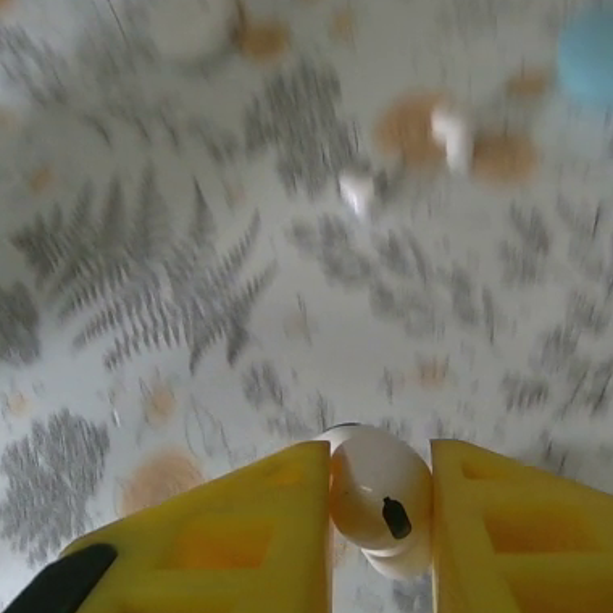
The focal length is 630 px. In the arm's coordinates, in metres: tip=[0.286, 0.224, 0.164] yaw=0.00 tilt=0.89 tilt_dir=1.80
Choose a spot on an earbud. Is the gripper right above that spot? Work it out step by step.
Earbud: at (376, 491)
Where the gripper would land: (380, 473)
Gap right in the image ≈ 0.003 m
Gap up in the image ≈ -0.003 m
Image right, in the arm's axes = (cos(yaw), sin(yaw)) = (cos(0.00), sin(0.00)) = (1.000, 0.000)
Image up, in the arm's axes = (-sin(yaw), cos(yaw)) = (0.000, 1.000)
Move = gap right * image right + gap up * image up = 0.003 * (1.000, 0.000) + (-0.003) * (0.000, 1.000) = (0.003, -0.003) m
New position = tip + move = (0.286, 0.224) + (0.003, -0.003) = (0.289, 0.221) m
Length of the move = sqrt(0.003^2 + (-0.003)^2) = 0.004 m
Lined up (within 0.02 m)? 0.004 < 0.02, so yes
